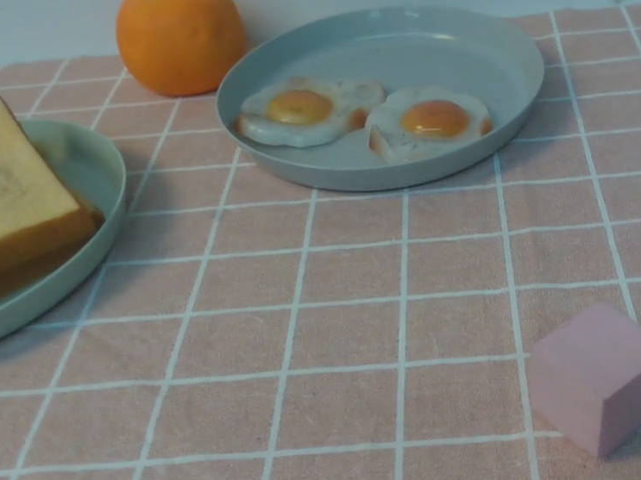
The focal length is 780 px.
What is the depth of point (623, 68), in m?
0.541
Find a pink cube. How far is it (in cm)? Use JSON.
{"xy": [600, 375], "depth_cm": 28.5}
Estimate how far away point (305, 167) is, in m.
0.454
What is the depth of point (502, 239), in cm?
41.9
